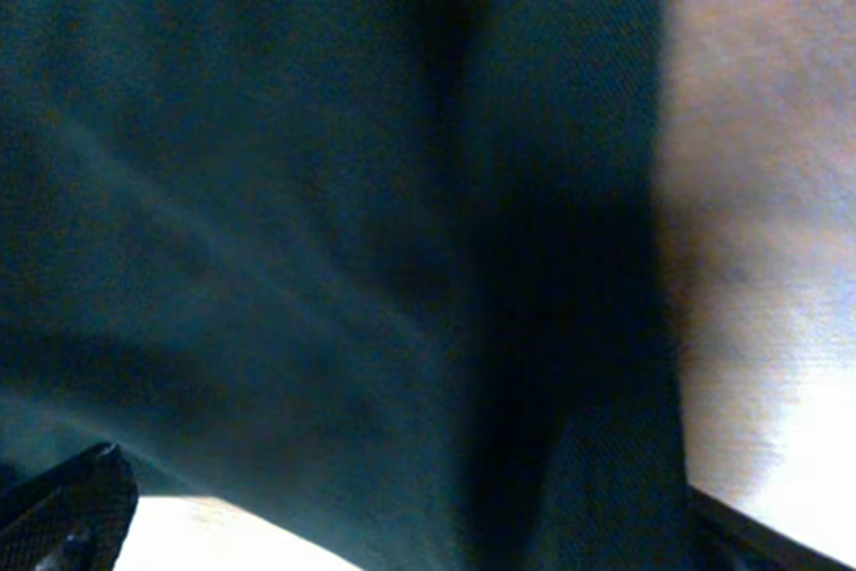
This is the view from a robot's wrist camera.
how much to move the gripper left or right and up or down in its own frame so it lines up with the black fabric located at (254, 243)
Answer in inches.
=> left: 1.1 in and up: 0.9 in
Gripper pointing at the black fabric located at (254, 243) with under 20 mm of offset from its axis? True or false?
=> false
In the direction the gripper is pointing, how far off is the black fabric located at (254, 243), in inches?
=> roughly 2.3 in
